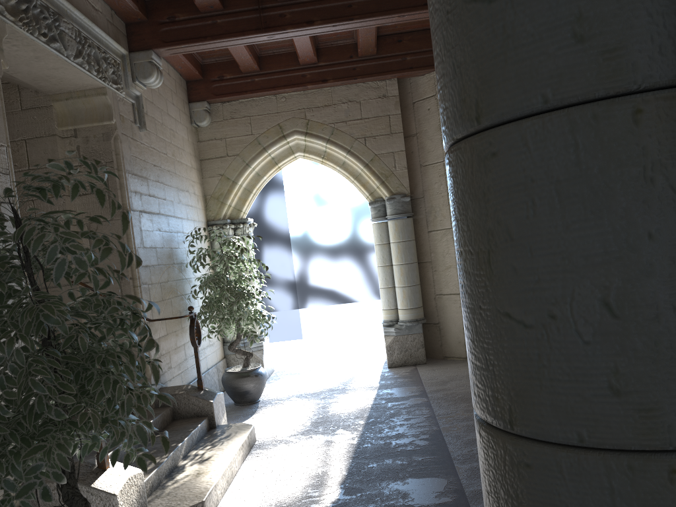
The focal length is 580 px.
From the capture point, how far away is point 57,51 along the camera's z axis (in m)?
3.30

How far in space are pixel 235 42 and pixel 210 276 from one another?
1991mm

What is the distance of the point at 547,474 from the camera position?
0.42 m

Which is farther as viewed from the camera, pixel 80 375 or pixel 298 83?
pixel 298 83

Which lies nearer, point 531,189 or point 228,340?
point 531,189

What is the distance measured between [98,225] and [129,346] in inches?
86.9

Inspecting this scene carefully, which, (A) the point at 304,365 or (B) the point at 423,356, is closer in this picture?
(B) the point at 423,356

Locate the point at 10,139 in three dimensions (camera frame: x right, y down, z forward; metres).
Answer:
(-2.24, -0.97, 4.00)

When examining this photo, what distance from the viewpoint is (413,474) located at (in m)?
3.13

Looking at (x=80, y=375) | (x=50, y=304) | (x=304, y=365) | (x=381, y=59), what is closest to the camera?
(x=50, y=304)

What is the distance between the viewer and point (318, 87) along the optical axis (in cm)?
592

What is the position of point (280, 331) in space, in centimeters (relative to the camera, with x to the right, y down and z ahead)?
(-122, 106, 1231)

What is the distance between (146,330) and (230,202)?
449cm

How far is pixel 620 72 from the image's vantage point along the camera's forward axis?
37cm

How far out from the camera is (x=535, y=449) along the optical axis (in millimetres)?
429

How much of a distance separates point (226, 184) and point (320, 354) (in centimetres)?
255

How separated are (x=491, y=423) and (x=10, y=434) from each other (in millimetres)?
1581

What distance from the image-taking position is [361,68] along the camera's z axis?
229 inches

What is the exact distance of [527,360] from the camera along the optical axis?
424 mm

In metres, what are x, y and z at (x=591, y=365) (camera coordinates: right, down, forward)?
(0.17, 0.06, 0.39)

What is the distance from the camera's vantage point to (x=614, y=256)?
38cm

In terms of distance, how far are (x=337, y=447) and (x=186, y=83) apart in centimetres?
406

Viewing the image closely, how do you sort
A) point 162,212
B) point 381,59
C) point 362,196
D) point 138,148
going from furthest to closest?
point 362,196
point 381,59
point 162,212
point 138,148
